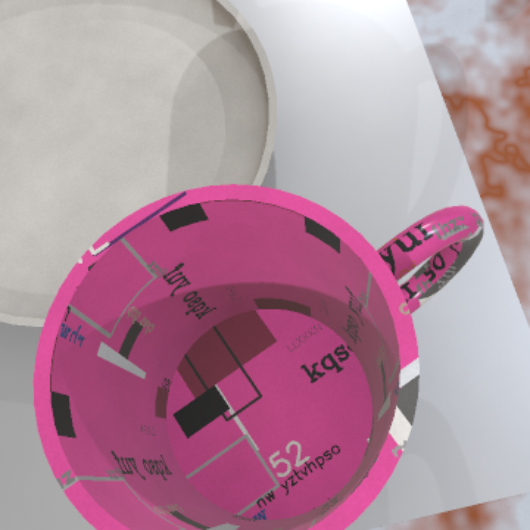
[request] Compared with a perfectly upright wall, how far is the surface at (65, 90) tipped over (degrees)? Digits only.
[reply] 90
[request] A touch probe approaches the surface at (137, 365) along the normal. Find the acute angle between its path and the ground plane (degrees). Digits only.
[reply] 3
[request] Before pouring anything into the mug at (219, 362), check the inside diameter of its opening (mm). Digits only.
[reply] 85
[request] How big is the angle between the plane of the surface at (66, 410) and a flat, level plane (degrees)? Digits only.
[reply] 88
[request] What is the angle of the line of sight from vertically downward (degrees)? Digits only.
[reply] 20
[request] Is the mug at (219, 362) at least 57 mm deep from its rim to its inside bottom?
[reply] Yes.
